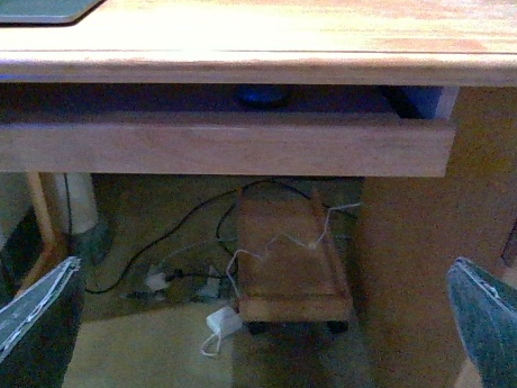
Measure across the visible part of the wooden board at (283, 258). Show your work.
Actual size: about 22.7 cm
Edges: (239, 260), (339, 257)
Size in pixels = sqrt((339 - 239)^2 + (260 - 257)^2) = 100 px
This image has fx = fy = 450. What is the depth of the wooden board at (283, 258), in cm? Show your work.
Distance = focal length * actual size / size in pixels = 450 * 22.7 / 100 = 102.2 cm
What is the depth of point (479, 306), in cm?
9.0
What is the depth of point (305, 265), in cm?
100.0
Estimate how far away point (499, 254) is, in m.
0.470
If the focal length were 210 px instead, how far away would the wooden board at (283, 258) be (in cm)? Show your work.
Distance = focal length * actual size / size in pixels = 210 * 22.7 / 100 = 47.7 cm
